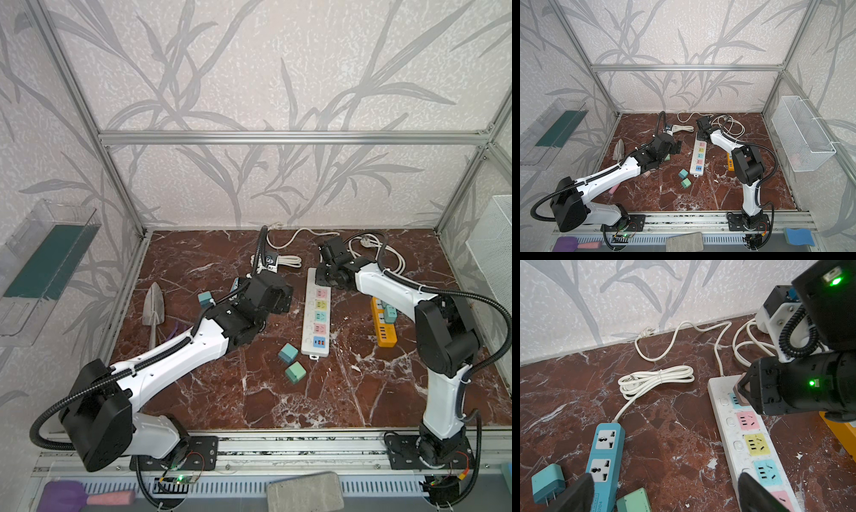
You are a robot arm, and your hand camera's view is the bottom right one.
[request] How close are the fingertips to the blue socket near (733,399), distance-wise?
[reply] about 27.1 cm
